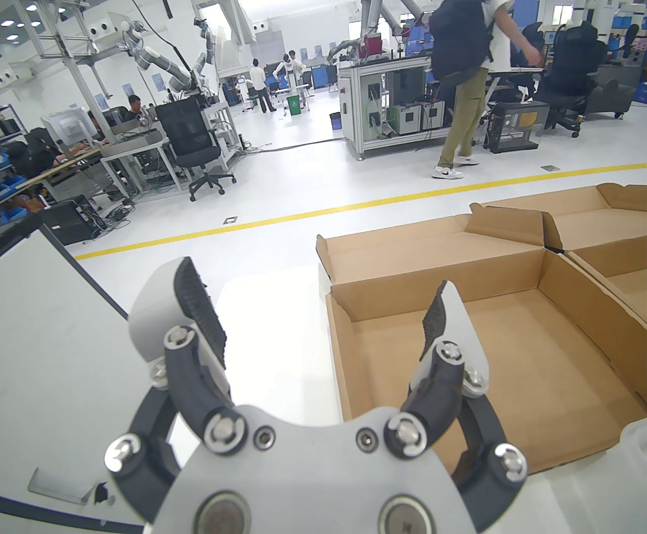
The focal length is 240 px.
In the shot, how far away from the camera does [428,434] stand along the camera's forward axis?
6.2cm

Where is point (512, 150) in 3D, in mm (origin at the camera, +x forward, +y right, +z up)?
(2529, 2177, 1322)

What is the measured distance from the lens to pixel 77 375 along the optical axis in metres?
0.404

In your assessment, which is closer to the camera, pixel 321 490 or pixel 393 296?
pixel 321 490

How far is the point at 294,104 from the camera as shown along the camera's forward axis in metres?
5.490

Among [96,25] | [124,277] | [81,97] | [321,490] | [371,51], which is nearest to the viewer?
[321,490]

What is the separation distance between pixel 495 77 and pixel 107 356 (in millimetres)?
3810

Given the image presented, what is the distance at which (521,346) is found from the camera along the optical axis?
289 mm

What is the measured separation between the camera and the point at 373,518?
47 mm

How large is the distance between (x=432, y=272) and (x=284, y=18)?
718.4 centimetres

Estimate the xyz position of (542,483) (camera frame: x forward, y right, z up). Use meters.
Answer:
(0.192, 0.207, -0.194)

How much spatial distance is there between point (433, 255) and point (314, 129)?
469.8cm

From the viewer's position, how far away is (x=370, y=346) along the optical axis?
0.329m

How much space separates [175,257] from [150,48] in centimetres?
242.1

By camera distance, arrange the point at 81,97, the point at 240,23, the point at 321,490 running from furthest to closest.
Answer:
the point at 240,23
the point at 81,97
the point at 321,490

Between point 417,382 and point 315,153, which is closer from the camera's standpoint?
point 417,382

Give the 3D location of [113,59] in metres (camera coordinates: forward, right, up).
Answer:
(3.621, -3.350, 3.508)

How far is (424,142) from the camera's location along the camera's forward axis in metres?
3.099

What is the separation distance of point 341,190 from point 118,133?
3625mm

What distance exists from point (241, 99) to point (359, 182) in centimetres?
539.8

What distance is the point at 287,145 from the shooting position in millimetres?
3930

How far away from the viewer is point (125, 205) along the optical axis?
3.386 meters

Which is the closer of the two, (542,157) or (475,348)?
(475,348)
